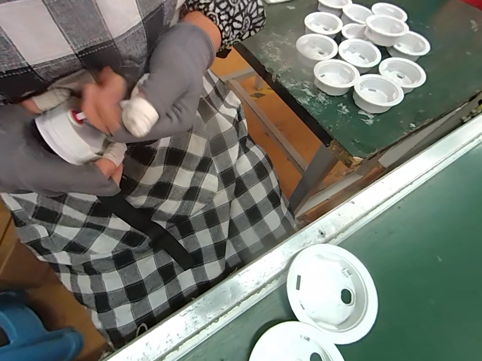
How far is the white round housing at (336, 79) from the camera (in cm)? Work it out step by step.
Edges: (314, 75), (359, 75)
Physical span ~ 7.8 cm
Span in pixels = 359 - 314 = 45 px
Focal length ~ 220 px
Distance from the camera = focal length * physical span / span in pixels = 220 * 7.8 / 45 = 38.1 cm
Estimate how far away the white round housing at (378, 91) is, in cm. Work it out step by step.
Edges: (352, 93), (404, 94)
Physical span ~ 8.5 cm
Span in pixels = sqrt((404 - 352)**2 + (94 - 93)**2) = 52 px
Distance from the camera = focal length * physical span / span in pixels = 220 * 8.5 / 52 = 36.0 cm
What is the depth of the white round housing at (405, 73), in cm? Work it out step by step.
Edges: (385, 59), (419, 86)
Physical span ~ 7.6 cm
Span in pixels = sqrt((419 - 385)**2 + (86 - 59)**2) = 43 px
Distance from the camera = focal length * physical span / span in pixels = 220 * 7.6 / 43 = 38.9 cm
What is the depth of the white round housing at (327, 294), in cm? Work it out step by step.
Edges: (335, 245), (335, 344)
Physical span ~ 8.7 cm
Span in pixels = 344 - 245 = 99 px
Distance from the camera = focal length * physical span / span in pixels = 220 * 8.7 / 99 = 19.3 cm
